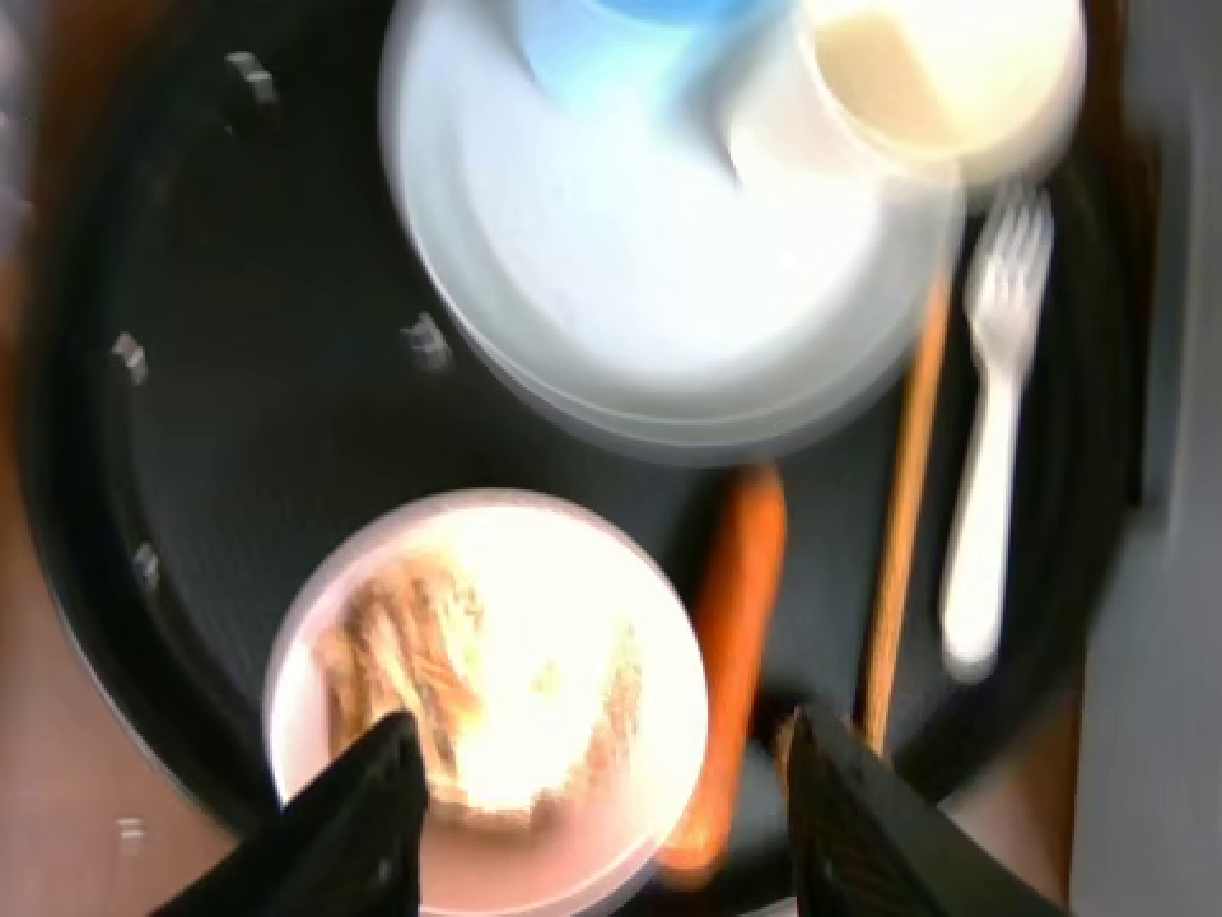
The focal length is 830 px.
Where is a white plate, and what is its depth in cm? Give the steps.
Location: (693, 304)
Edges: (386, 147), (900, 362)
Span in the image = √((900 - 386)² + (362 - 147)²) = 557 px
Physical span ≈ 18.7 cm
Depth = focal length · physical span / span in the image = 830 · 18.7 / 557 = 27.9 cm
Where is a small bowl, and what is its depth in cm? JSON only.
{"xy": [512, 533], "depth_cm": 23.6}
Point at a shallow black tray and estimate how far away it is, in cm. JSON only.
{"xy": [217, 449], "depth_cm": 25.6}
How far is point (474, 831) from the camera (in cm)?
24.8
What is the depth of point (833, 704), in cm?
29.7
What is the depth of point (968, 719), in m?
0.301
